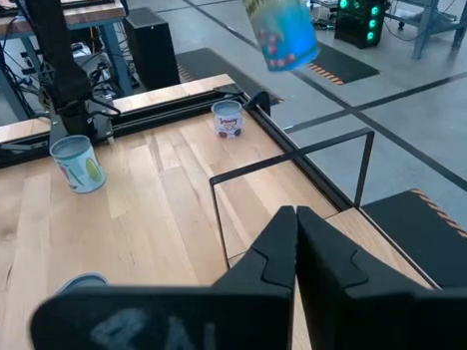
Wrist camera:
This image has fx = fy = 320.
approach-axis distance from fingertips to the blue-labelled can located at 275,7:
28.0 cm
